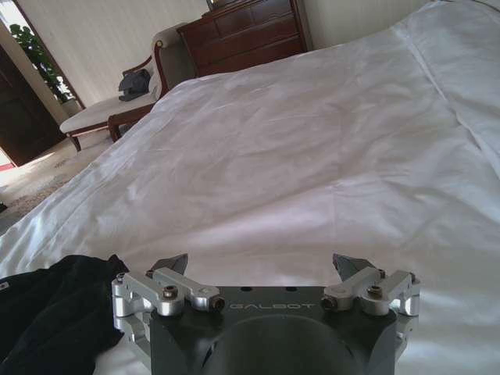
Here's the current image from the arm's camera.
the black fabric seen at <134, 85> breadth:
357 mm
